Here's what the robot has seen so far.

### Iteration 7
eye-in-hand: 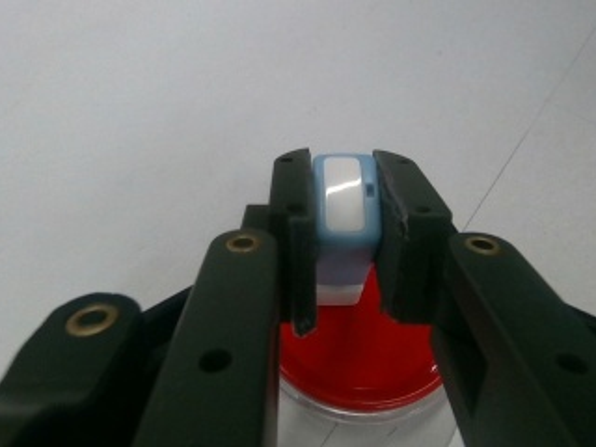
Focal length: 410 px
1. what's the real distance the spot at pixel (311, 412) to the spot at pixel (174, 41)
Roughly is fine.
0.19 m.
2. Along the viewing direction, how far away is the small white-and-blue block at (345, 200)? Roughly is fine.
0.10 m.

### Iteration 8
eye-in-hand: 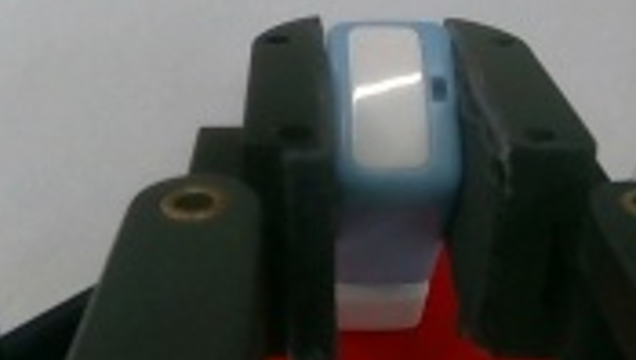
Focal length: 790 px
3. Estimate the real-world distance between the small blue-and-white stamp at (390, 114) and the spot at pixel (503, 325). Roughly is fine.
0.03 m.
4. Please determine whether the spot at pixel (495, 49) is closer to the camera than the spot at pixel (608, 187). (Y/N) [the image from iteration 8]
N.
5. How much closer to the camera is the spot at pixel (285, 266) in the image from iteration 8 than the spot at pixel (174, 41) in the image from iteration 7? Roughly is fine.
0.13 m.
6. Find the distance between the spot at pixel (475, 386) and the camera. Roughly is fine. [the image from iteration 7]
0.07 m.
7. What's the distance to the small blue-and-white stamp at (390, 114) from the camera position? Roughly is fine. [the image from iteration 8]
0.10 m.
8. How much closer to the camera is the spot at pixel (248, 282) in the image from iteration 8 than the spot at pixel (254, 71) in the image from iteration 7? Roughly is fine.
0.14 m.
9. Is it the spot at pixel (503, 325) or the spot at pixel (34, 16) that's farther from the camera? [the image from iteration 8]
The spot at pixel (34, 16).
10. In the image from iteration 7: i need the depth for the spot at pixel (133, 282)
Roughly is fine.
0.15 m.
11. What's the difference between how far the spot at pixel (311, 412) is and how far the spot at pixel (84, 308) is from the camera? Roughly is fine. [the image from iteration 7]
0.06 m.
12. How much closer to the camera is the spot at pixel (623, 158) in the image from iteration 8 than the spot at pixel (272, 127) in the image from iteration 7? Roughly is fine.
0.03 m.
